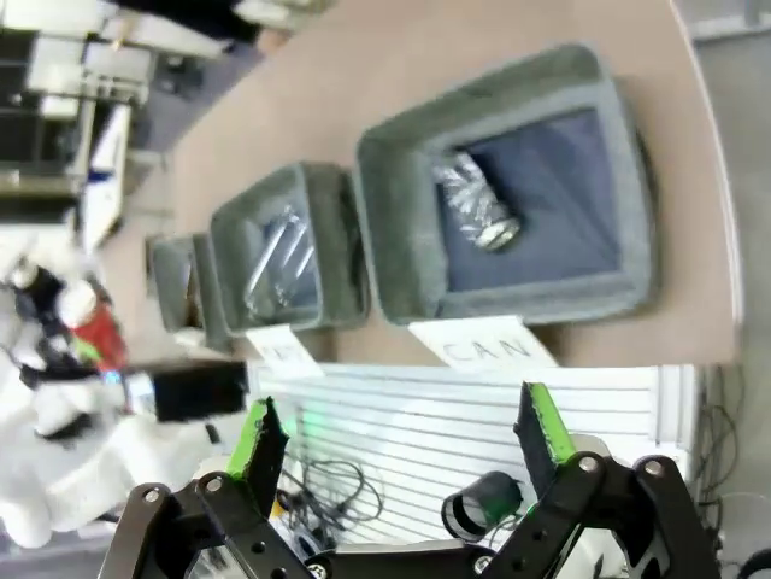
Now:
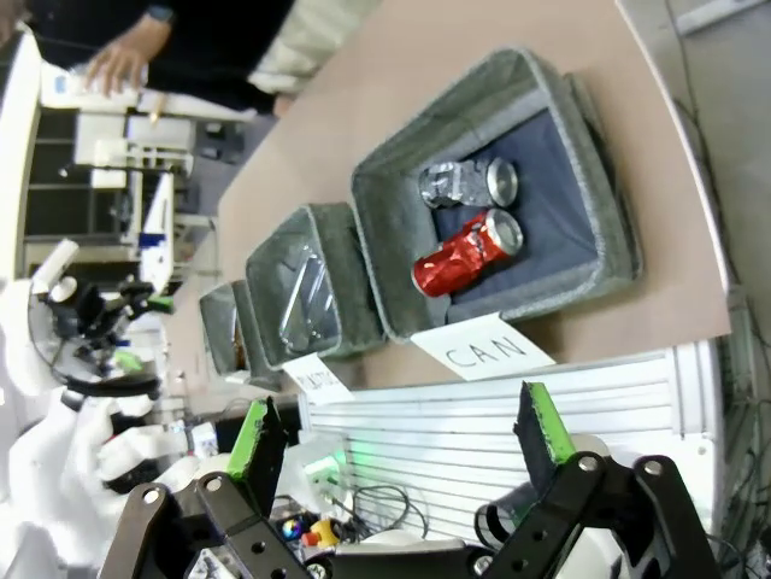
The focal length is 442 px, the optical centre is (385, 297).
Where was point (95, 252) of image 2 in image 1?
[38, 182]
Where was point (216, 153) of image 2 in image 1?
[173, 88]
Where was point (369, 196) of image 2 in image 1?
[373, 163]
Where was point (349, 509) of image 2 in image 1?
[299, 482]
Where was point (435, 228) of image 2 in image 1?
[439, 208]
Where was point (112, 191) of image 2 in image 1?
[62, 119]
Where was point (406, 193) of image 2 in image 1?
[413, 167]
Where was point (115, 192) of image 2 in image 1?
[64, 121]
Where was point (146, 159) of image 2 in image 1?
[101, 88]
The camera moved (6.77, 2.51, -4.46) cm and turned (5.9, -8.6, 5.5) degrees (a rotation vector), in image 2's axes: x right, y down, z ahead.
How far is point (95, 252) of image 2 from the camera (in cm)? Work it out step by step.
In image 1: (38, 182)
Lens distortion: too large to triangulate
Estimated depth ≈ 449.4 cm
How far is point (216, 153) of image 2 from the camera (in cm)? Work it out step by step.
In image 1: (173, 88)
Lens distortion: too large to triangulate
Estimated depth ≈ 328.5 cm
